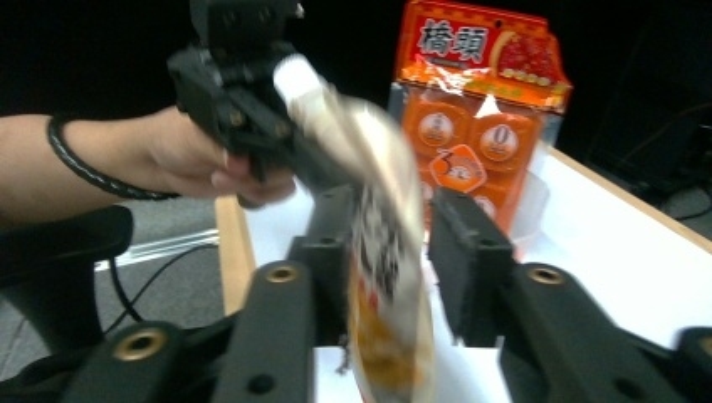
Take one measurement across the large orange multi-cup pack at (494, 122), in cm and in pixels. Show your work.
Physical size ≈ 17.9 cm
Endpoints: (390, 107), (556, 132)
Size in the image = √((556 - 390)² + (132 - 107)²) = 168 px
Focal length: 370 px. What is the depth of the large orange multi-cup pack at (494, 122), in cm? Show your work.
Depth = focal length · physical size / size in the image = 370 · 17.9 / 168 = 39.4 cm
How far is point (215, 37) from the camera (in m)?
0.192
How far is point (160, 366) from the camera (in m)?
0.055
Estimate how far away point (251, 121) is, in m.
0.172
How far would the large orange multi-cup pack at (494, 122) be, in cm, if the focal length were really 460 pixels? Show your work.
Depth = focal length · physical size / size in the image = 460 · 17.9 / 168 = 49.0 cm
